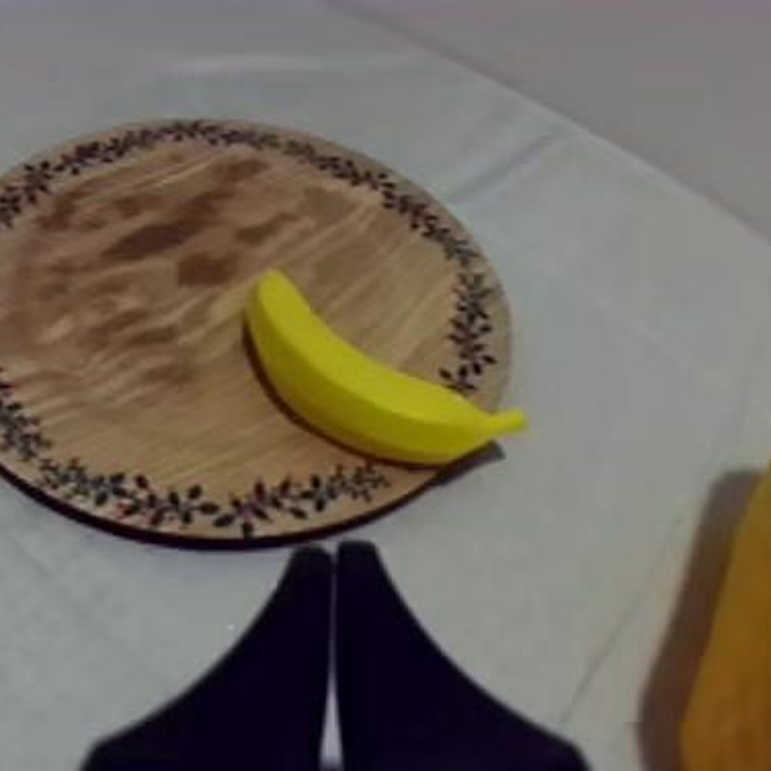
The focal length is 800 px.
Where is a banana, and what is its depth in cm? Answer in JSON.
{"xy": [388, 413], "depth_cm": 32.6}
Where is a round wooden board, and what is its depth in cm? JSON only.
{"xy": [109, 251], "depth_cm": 40.4}
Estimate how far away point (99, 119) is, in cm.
48.1
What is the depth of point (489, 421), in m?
0.339
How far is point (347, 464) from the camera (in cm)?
33.7
